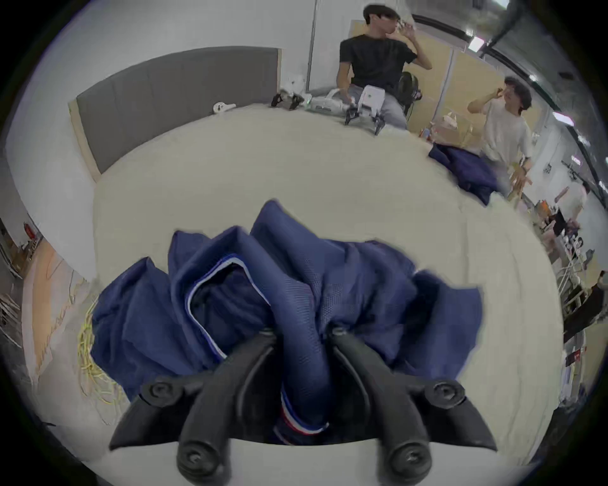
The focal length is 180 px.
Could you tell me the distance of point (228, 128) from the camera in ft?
1.717

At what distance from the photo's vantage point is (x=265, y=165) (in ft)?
1.152

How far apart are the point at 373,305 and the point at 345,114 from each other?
2.649 feet

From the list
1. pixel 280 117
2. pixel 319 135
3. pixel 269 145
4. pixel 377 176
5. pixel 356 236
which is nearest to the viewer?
pixel 356 236

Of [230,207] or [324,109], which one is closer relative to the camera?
[230,207]

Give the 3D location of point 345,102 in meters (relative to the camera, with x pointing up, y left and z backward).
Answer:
(0.637, -0.186, -0.632)

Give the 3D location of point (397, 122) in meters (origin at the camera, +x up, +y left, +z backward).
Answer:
(0.672, -0.516, -0.760)

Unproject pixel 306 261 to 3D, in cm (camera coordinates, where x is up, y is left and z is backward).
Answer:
(-1.1, -0.1, -11.6)

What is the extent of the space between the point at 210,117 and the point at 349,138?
26.69 inches

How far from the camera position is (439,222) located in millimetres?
291

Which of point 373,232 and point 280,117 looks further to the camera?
point 280,117

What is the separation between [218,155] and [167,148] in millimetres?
267

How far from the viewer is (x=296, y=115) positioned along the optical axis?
2.174ft

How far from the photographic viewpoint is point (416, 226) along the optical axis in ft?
0.901

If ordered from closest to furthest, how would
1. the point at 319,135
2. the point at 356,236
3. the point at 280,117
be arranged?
the point at 356,236 → the point at 319,135 → the point at 280,117

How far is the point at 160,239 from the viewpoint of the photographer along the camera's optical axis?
0.218 metres

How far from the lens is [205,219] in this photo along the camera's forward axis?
9.75 inches

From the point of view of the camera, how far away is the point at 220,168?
0.340m

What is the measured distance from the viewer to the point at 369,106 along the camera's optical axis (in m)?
0.540

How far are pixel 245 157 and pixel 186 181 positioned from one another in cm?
14.7

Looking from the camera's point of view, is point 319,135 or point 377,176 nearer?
point 377,176

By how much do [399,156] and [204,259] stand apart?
1.906ft

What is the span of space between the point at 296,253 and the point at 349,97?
2.843ft
